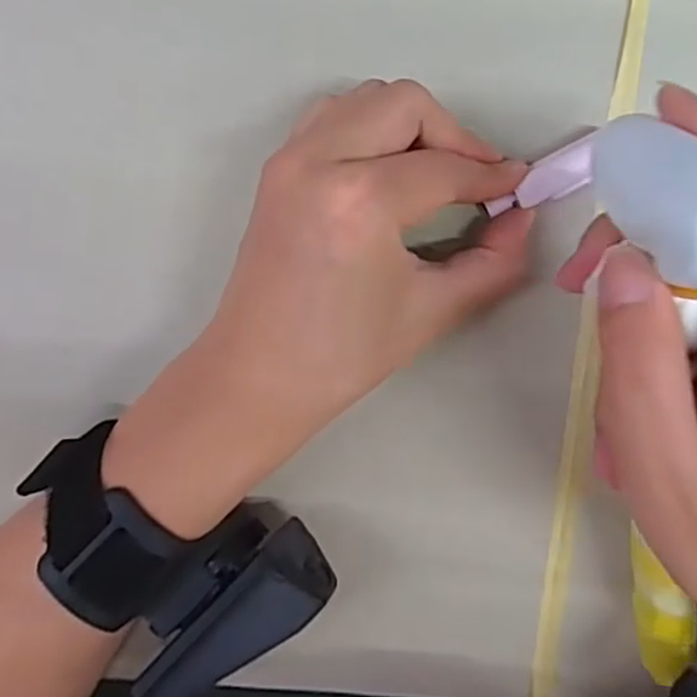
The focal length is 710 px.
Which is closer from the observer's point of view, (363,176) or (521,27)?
(363,176)

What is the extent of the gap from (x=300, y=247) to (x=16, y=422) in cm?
13.5

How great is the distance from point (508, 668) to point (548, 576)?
1.55 inches

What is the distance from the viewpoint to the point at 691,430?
18.2 centimetres

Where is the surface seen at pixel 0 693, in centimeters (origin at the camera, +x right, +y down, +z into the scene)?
(-9.9, 9.5, 23.8)

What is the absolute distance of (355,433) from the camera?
286 mm

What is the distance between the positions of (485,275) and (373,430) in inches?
3.13

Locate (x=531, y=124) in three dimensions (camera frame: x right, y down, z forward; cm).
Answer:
(7.2, -8.8, 26.2)

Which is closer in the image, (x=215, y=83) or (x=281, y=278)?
(x=281, y=278)

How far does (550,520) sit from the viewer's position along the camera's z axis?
0.967ft

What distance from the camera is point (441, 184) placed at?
0.215 metres

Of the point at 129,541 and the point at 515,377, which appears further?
the point at 515,377

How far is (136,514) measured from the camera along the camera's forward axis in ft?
0.763

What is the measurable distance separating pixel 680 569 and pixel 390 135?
147mm

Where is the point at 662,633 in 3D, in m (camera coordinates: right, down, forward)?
(0.112, 0.096, 0.270)

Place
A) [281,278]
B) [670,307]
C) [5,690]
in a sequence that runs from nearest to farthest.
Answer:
[670,307] → [281,278] → [5,690]

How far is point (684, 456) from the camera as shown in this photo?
183 mm

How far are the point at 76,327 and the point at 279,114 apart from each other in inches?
4.20

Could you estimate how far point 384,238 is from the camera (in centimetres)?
20.3

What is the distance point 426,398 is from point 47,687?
0.152 meters

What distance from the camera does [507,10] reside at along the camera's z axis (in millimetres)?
252

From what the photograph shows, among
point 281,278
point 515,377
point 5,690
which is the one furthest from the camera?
point 515,377

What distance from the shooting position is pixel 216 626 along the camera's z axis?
25.8cm
